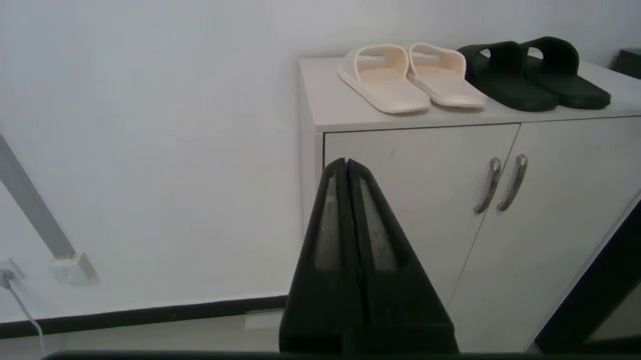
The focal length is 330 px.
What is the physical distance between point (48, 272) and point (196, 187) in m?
0.491

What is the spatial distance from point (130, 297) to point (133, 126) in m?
0.568

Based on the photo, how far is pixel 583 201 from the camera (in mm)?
533

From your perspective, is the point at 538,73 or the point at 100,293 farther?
the point at 100,293

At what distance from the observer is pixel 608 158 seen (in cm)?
48.6

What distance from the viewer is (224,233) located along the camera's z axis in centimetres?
86.1

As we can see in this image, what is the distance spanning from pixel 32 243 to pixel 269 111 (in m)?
0.679

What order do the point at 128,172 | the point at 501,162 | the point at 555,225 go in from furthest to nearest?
the point at 128,172, the point at 555,225, the point at 501,162

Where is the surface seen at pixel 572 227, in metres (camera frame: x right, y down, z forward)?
(0.454, 0.078, 0.570)

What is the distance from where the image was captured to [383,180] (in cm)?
44.0

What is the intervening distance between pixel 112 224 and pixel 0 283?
35.9 centimetres

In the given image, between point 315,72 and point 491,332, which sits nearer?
point 315,72

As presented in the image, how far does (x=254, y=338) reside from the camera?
3.282 ft

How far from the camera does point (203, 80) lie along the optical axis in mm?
635

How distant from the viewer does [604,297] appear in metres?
0.737

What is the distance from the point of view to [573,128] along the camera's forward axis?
44.3 centimetres

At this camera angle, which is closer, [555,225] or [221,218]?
[555,225]

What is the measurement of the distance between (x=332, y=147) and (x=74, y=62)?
0.528 meters

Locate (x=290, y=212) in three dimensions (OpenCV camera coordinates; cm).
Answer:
(-7.1, 7.5, 85.0)

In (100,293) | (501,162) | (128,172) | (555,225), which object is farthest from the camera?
(100,293)

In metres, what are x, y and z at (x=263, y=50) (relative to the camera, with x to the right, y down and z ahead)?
(-0.104, -0.256, 0.621)

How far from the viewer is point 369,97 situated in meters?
0.425

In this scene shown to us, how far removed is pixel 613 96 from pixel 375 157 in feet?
1.303
